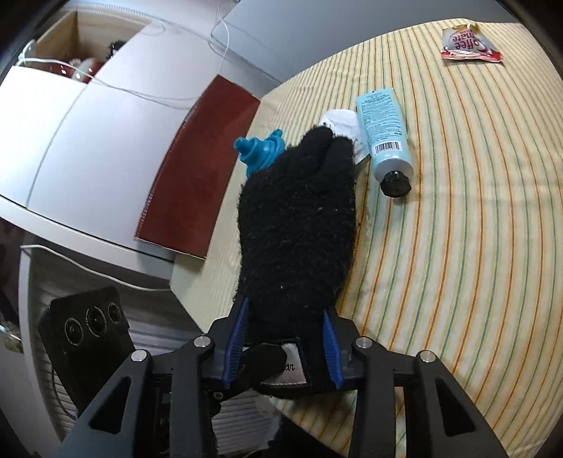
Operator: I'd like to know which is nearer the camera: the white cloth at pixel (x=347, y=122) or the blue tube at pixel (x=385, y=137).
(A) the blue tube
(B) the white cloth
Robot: (A) the blue tube
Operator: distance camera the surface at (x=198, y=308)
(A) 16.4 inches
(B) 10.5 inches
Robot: (B) 10.5 inches
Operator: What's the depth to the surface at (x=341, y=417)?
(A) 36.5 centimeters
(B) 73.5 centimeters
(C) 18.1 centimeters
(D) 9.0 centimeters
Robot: (D) 9.0 centimeters
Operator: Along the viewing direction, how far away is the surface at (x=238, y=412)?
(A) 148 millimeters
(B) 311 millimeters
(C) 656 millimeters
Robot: (C) 656 millimeters
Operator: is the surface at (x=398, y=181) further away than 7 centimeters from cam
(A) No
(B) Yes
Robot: (B) Yes
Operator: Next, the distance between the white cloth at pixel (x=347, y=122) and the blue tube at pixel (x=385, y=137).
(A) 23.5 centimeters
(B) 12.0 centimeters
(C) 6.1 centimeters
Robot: (C) 6.1 centimeters
